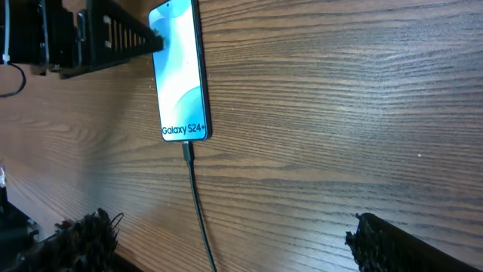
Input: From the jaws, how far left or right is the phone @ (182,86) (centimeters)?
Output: Left: 6.4 centimeters.
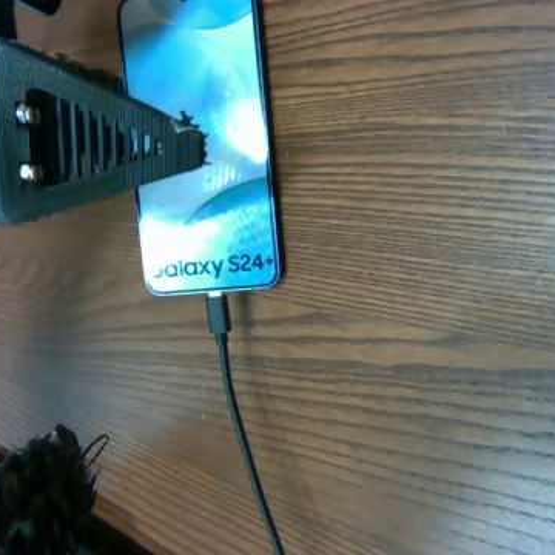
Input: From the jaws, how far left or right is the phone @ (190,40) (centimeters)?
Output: Left: 8.6 centimeters.
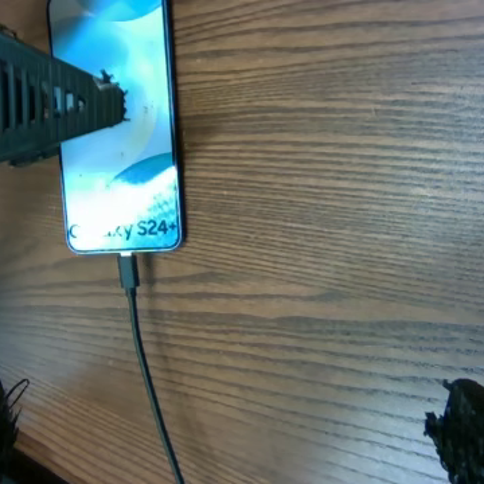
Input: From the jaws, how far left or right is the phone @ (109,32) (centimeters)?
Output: Left: 7.9 centimeters.
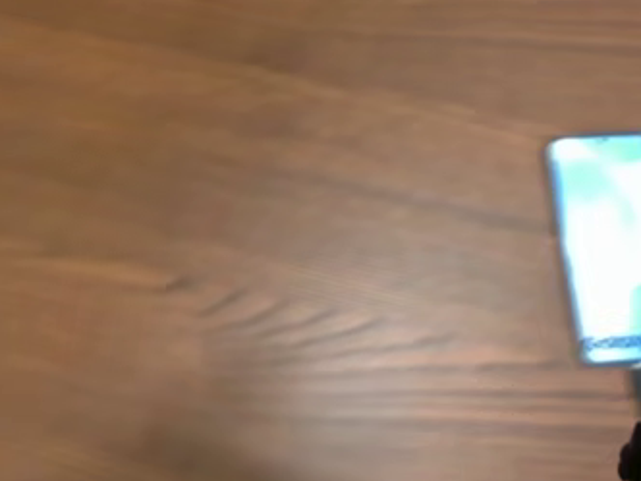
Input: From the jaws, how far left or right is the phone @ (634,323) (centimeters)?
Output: Right: 22.6 centimeters.
